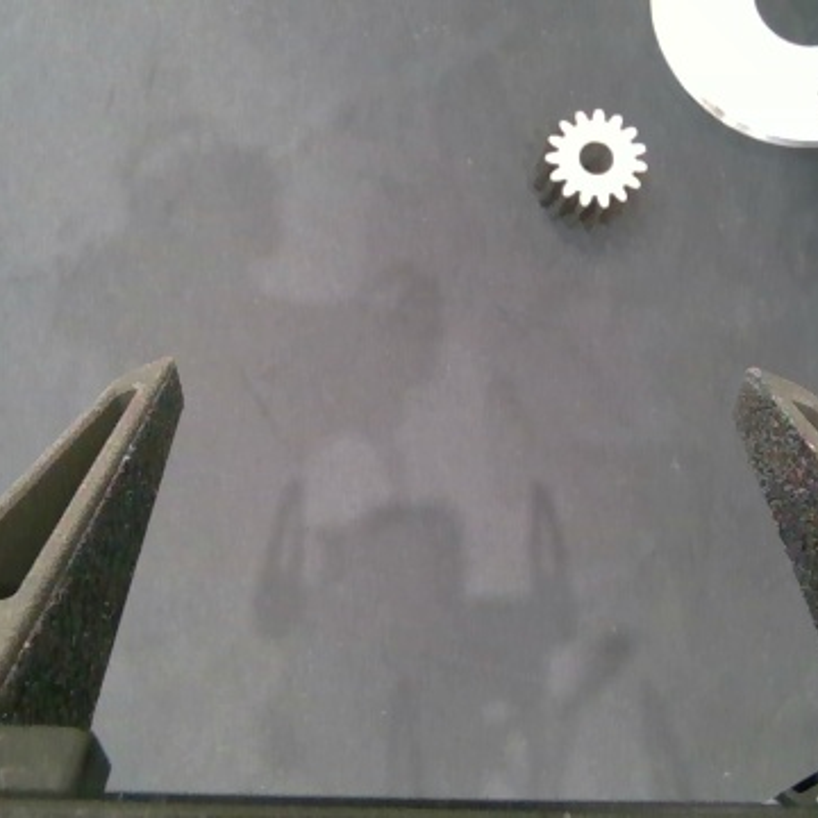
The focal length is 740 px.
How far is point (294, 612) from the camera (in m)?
0.307
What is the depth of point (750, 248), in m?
0.329
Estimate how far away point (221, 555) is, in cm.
30.9
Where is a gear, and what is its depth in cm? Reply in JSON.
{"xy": [591, 169], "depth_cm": 31.7}
